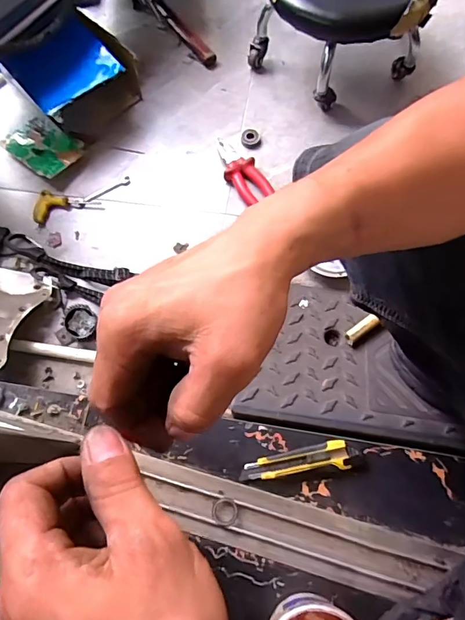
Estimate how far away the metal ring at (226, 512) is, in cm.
59.7
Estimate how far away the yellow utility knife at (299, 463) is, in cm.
61.4
